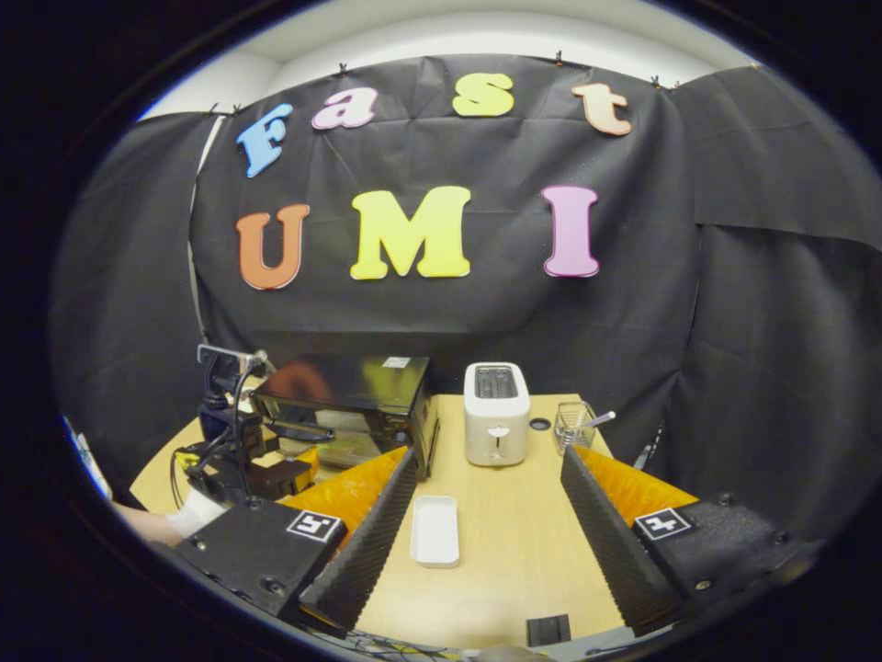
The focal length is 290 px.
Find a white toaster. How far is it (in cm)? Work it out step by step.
Location: (496, 396)
Endpoints: (465, 414), (528, 414)
Apparent span = 528 − 465 = 63 px
Real span ≈ 11.4 cm
Distance = focal length × real span ÷ apparent span = 290 × 11.4 ÷ 63 = 52.5 cm
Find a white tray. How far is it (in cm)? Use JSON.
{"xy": [435, 508], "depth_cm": 42.3}
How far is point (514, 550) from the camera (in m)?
0.336
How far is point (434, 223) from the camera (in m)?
0.761
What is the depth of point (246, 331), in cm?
84.5
